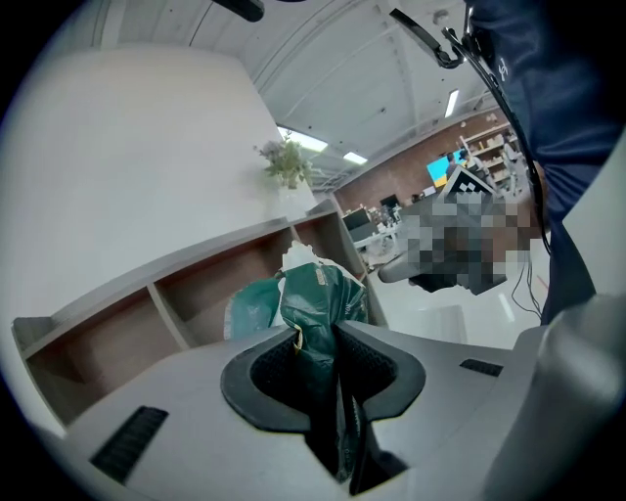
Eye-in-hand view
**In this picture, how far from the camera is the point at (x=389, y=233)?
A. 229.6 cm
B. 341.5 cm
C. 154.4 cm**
A. 229.6 cm

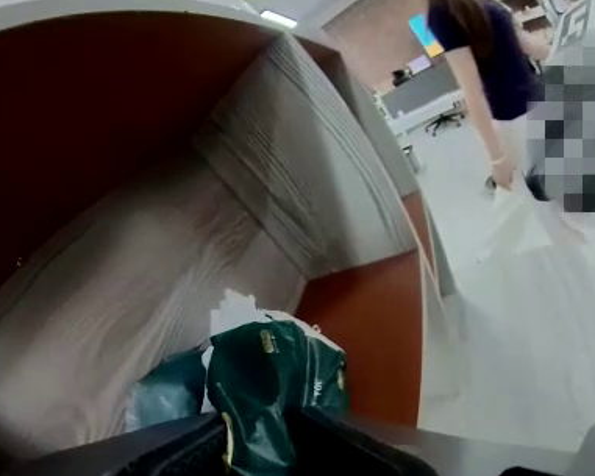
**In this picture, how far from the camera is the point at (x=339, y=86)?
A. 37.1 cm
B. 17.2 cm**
A. 37.1 cm

